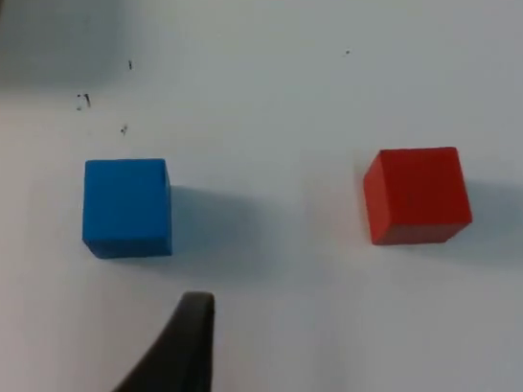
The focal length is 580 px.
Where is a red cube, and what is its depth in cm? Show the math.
Pixel: (416, 195)
Edges: (364, 198), (467, 193)
Size in pixels = sqrt((467 - 364)^2 + (198 - 193)^2) = 103 px
True size: about 6.7 cm
Depth = focal length * true size / size in pixels = 580 * 6.7 / 103 = 37.7 cm
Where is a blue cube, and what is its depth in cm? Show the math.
Pixel: (126, 206)
Edges: (127, 159), (127, 257)
Size in pixels = 257 - 159 = 98 px
True size: about 6.3 cm
Depth = focal length * true size / size in pixels = 580 * 6.3 / 98 = 37.3 cm
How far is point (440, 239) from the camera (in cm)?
37.7
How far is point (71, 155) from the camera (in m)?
0.410
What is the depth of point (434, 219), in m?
0.343
